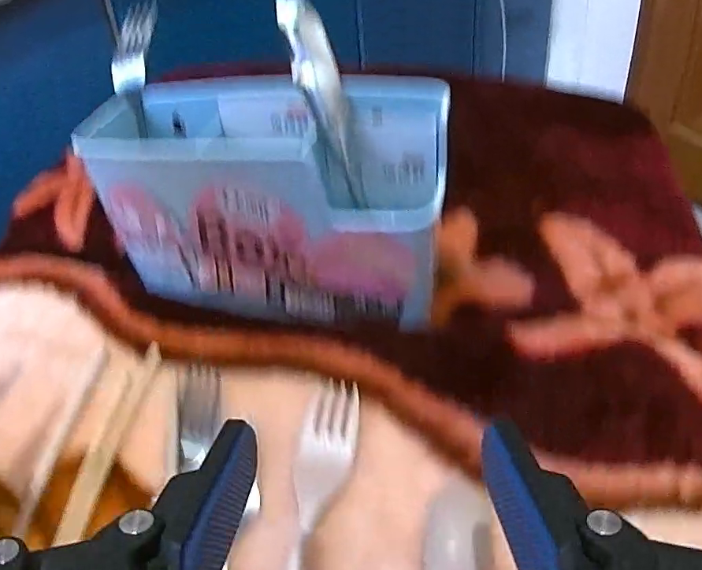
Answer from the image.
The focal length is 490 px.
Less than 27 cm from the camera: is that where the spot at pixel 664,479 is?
Yep.
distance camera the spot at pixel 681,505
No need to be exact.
16 cm.
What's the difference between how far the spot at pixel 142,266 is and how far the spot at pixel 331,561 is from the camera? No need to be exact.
11 cm.
